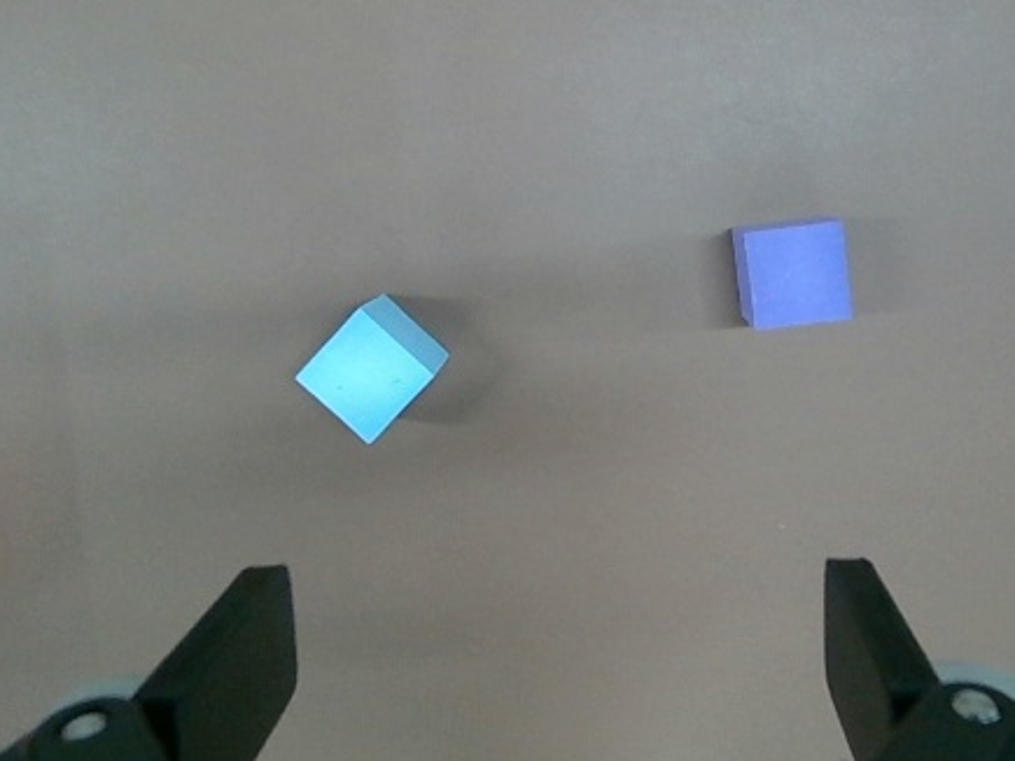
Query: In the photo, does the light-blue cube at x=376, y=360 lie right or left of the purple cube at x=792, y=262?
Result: left
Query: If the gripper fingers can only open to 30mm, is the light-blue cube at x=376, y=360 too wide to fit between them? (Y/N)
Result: Y
